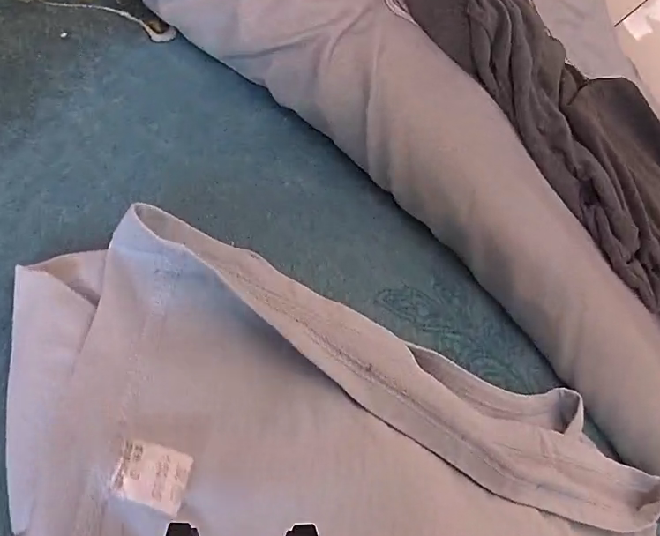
distance from the spot near (315, 481) to the spot at (66, 101) (metres)? Answer in a sentence.
Answer: My estimate is 0.193m.
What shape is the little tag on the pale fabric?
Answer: Roughly rectangular
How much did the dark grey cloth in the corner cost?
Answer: Can't tell from the photo
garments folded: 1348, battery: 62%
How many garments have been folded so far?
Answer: So far, 1348 garments have been folded.
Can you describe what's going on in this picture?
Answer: Pale grey garments, one with a small tag showing, lie on a teal patterned surface next to some bunched dark grey cloth.
More than 0.34m between the camera and the spot near (536, 437)? (yes/no)
Answer: No.
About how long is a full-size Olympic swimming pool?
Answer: 50 metres
